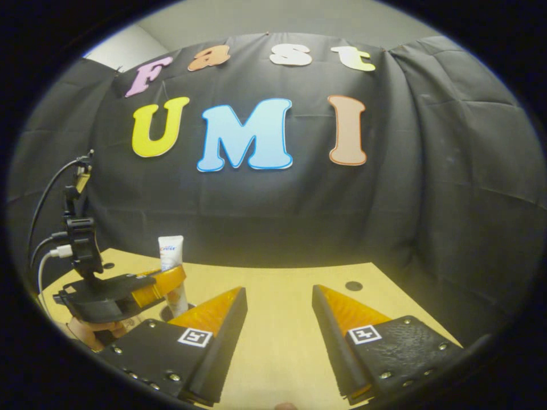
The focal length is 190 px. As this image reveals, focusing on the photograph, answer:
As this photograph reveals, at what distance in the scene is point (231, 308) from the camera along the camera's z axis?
101mm

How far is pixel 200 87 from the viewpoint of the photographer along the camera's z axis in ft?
2.005

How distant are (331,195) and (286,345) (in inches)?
21.08

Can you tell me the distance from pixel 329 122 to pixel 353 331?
677mm

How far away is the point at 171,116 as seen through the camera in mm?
629

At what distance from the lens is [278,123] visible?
59.8cm

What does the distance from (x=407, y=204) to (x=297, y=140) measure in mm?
502

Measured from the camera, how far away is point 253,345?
247mm

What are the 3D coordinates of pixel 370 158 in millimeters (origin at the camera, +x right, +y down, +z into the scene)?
(355, -197, 585)

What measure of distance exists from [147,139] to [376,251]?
113.7 cm

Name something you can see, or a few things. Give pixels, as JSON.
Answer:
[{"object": "toothpaste", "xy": [171, 252]}]

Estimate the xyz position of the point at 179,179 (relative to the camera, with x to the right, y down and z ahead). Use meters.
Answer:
(-0.374, -0.116, 0.652)

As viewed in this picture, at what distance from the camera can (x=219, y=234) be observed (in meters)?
0.662

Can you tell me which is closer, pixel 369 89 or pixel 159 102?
pixel 369 89

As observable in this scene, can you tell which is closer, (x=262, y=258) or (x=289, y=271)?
(x=289, y=271)

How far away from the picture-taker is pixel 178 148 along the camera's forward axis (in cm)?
64.1

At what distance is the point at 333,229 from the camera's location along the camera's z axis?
0.636 m
